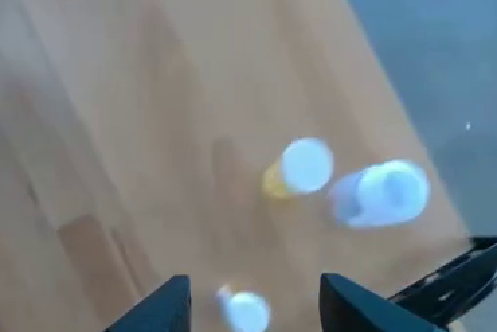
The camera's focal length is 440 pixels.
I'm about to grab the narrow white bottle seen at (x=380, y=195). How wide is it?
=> About 33 mm.
